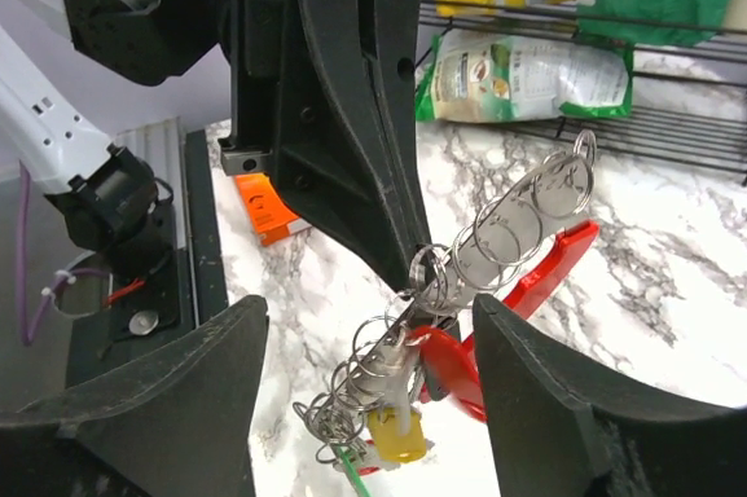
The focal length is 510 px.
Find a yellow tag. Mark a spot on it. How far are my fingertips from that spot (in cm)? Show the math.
Where the fingertips would meet: pixel (367, 307), depth ≈ 14.9 cm
Yellow tag: pixel (394, 447), depth ≈ 21.5 cm
Forward = object depth − fingertip depth = 21.5 − 14.9 = 6.6 cm
Right of the fingertips ≈ 0.9 cm
Down from the fingertips ≈ 6.8 cm
Total distance = √(forward² + right² + down²) = √(6.6² + 0.9² + 6.8²) = 9.5 cm
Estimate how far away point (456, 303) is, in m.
0.167
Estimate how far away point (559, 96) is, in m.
0.585
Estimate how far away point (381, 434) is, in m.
0.212
